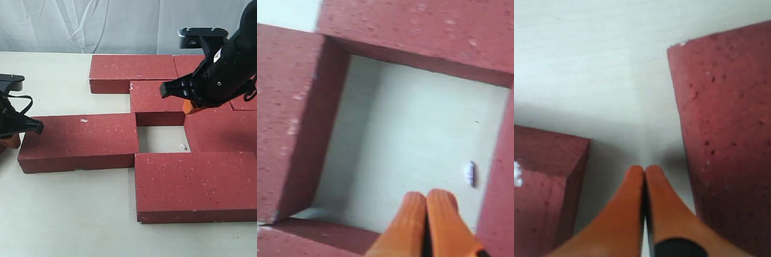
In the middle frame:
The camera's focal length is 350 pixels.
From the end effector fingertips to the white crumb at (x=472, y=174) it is 12.7 cm.
